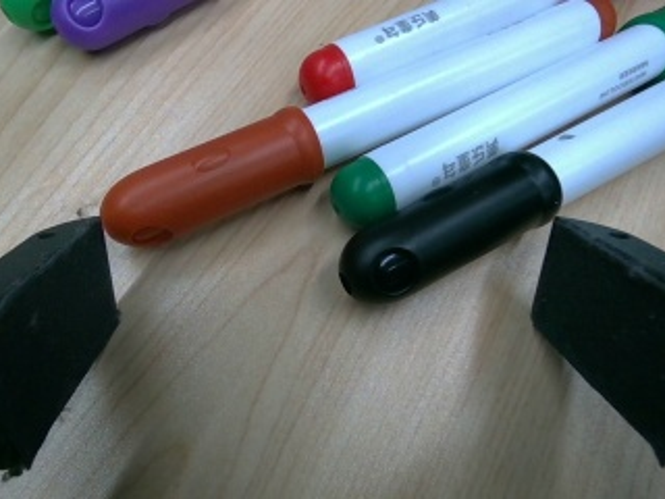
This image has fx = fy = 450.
**Depth to the black-capped marker at [454, 223], please. In centimeters, please. Tell me briefly.**
Roughly 9 cm.

**Distance between point [183, 248] and the black-capped marker at [454, 223] please
In centimeters, please. Tell me briefly.**
I get 6 cm.

**At what distance from the camera does point [183, 248] appear in centimeters? Tell me briefly.**
That's 10 cm.

**How far is point [562, 44] to point [104, 404] in centimeters? Tell me briefly.**
roughly 13 cm

**If I'm looking through this camera, how far away is point [562, 44] in centimeters? Tell me briefly.**
I'd say 12 cm.

